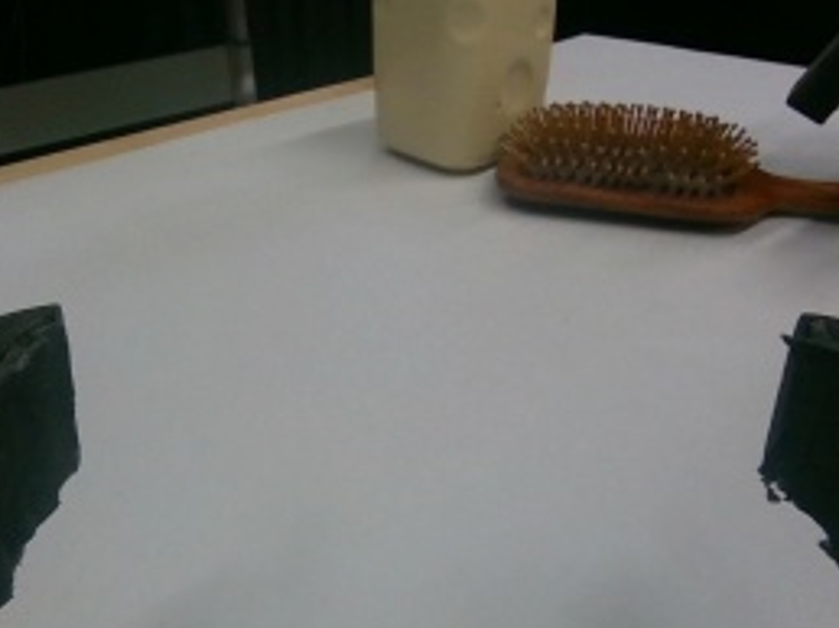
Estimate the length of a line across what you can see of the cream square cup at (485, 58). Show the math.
Actual size ≈ 9.7 cm
Edges: (375, 58), (547, 58)
Size in pixels = 547 − 375 = 172 px
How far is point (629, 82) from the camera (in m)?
0.56
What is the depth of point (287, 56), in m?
2.32
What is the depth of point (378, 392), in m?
0.24
